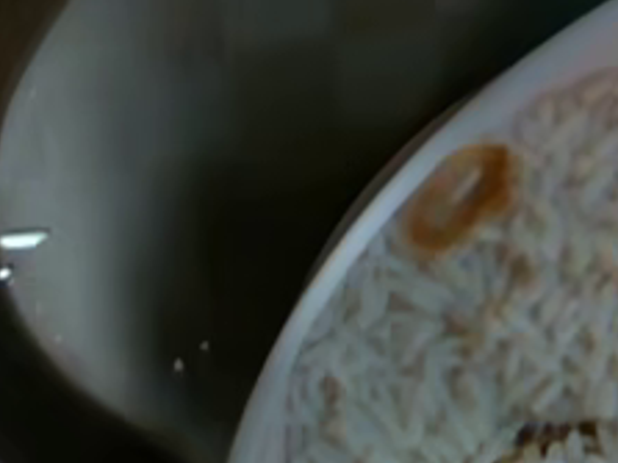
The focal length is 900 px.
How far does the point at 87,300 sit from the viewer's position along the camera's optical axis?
119mm

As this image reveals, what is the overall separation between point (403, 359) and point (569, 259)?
0.071 feet

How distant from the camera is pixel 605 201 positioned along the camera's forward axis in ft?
0.38

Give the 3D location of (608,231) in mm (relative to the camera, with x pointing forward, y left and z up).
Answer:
(114, -33, 0)

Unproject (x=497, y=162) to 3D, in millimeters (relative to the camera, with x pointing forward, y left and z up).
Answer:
(113, -21, 8)

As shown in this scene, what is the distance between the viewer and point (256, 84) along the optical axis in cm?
11.7

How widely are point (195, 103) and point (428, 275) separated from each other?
0.04 meters

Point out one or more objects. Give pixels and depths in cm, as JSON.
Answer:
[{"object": "small white bowl", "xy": [580, 439], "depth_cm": 11.6}]

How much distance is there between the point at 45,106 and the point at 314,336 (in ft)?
0.15

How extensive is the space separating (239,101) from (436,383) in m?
0.04

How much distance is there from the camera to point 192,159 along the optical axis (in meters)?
0.12

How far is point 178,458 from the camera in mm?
126

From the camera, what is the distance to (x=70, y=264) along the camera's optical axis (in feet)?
0.39

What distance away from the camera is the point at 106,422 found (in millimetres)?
122

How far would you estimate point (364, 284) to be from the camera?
113mm
